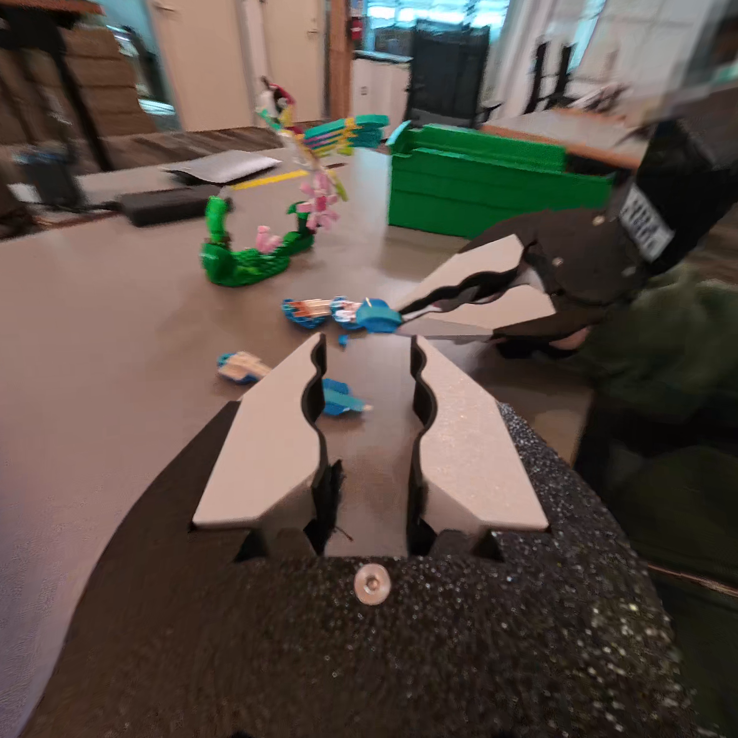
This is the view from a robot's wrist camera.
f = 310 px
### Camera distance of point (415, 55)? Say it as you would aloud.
one hundred seventy-four centimetres

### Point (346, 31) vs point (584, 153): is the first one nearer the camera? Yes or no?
no

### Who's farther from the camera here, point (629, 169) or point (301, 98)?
point (301, 98)

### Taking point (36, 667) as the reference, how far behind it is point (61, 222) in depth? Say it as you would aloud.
twenty-six centimetres

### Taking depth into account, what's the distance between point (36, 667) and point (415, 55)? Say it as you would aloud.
two hundred fifty centimetres

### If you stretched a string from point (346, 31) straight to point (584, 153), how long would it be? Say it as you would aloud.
two hundred seventy-three centimetres

